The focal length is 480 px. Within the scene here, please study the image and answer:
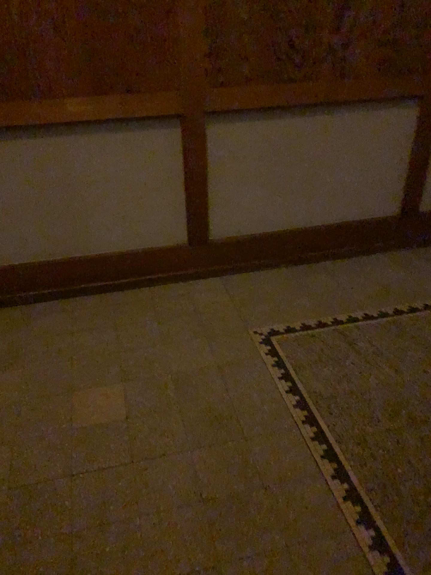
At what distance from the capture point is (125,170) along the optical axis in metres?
2.30

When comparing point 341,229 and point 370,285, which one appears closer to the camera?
point 370,285

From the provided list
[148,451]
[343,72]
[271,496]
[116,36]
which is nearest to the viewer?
[271,496]

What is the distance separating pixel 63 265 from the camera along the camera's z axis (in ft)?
8.05

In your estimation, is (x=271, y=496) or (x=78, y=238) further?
(x=78, y=238)

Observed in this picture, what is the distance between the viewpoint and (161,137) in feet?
7.40

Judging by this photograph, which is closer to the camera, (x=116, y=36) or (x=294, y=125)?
(x=116, y=36)

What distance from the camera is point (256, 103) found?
2.26 metres

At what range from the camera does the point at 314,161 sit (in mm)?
2510

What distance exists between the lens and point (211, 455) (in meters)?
1.63

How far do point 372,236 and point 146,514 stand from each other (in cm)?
202

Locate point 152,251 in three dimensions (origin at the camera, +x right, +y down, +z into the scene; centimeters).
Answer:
(-33, -16, 255)

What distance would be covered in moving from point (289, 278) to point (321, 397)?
920 mm

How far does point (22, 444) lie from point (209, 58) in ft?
5.71

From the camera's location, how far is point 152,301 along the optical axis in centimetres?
247

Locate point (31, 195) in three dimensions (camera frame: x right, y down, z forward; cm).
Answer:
(-87, -41, 226)

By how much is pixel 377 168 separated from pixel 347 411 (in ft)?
4.71

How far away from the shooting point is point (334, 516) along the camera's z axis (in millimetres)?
1437

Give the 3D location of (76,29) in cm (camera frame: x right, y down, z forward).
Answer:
(-56, -102, 193)

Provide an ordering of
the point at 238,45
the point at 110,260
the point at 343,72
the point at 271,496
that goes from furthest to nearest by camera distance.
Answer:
the point at 110,260 → the point at 343,72 → the point at 238,45 → the point at 271,496

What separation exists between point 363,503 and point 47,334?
1.52m

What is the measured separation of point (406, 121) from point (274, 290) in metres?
1.13

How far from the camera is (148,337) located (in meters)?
2.21
